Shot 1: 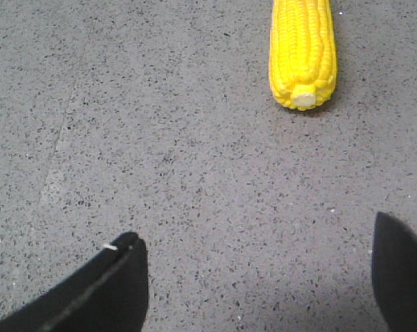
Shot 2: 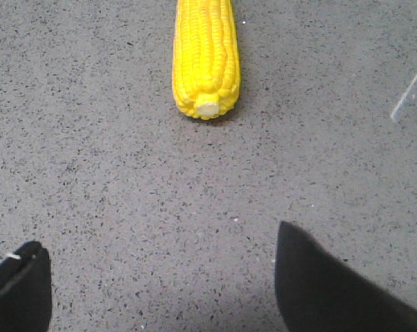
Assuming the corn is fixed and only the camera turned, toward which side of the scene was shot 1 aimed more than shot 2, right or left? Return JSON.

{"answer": "left"}

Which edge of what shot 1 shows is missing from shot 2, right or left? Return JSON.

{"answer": "left"}

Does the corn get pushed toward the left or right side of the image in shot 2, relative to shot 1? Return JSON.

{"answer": "left"}

